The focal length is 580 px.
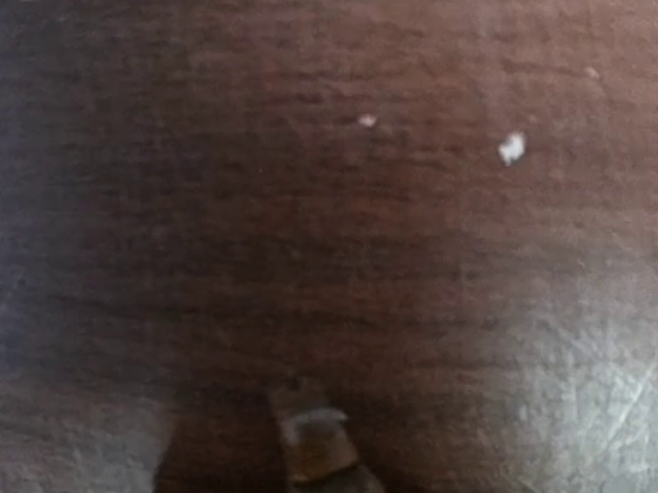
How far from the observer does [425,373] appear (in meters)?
0.093

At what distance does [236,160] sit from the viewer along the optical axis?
9.0 centimetres

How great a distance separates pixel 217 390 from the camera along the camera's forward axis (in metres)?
0.094

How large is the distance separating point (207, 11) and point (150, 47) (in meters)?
0.011

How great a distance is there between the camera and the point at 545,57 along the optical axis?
3.46 inches

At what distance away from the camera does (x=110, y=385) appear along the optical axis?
9.4 cm

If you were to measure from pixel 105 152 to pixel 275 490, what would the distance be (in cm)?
6.5

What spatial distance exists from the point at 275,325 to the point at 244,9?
5.2cm

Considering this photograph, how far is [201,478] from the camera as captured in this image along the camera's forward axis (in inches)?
3.74

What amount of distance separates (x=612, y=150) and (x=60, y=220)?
0.094 meters

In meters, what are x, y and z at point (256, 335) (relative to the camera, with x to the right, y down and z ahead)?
(-0.012, 0.015, 0.093)

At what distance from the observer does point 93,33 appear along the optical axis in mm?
89

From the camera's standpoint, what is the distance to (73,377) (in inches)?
3.69

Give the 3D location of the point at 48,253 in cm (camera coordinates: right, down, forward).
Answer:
(-4.8, 0.1, 9.2)

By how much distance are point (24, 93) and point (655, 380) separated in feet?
0.406

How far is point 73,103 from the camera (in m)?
0.090

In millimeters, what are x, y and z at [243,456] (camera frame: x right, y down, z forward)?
(-14, 36, 95)

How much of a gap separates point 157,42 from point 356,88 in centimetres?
3.4
